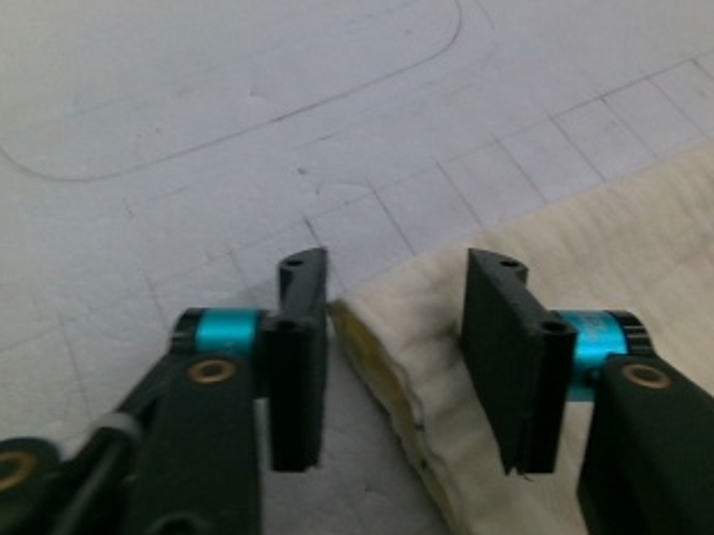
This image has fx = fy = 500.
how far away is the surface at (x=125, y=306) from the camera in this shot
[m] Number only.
0.110
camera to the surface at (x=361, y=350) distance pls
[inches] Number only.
3.6
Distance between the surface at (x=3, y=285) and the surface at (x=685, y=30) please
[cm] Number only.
21.5
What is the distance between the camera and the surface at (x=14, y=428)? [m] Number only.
0.097
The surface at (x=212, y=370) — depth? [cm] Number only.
6.9
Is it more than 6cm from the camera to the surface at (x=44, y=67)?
Yes.
